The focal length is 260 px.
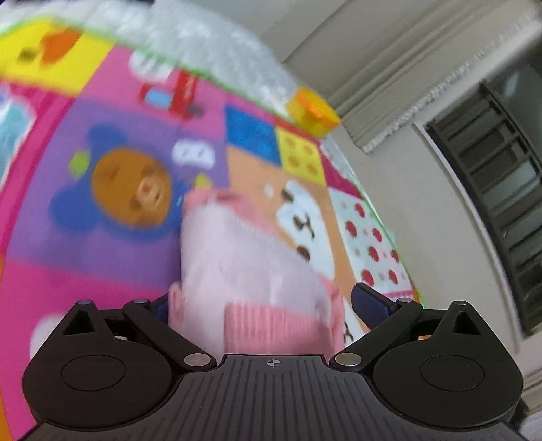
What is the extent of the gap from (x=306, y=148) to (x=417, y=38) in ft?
4.458

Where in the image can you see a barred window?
(504,188)

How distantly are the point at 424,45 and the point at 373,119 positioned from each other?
591 millimetres

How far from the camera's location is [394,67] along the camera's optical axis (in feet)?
3.777

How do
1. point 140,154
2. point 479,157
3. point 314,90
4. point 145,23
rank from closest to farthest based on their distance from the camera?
point 140,154 < point 145,23 < point 479,157 < point 314,90

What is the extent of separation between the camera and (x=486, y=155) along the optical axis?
1041 millimetres

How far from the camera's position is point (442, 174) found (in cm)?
112.1

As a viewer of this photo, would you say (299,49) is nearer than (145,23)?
No

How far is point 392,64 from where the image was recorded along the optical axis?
3.768 ft

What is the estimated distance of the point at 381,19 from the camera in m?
1.018

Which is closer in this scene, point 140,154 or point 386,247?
point 140,154

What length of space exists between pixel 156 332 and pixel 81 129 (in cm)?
21.8

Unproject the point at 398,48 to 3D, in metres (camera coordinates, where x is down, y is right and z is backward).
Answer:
(-1.007, 0.740, -1.113)

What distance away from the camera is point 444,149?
1137 mm

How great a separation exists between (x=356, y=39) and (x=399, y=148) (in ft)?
2.242

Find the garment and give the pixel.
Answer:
(244, 264)

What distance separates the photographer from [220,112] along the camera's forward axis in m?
0.341

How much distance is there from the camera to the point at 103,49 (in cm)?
23.6

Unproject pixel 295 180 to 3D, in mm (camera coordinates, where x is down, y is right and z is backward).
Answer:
(-59, 37, -377)
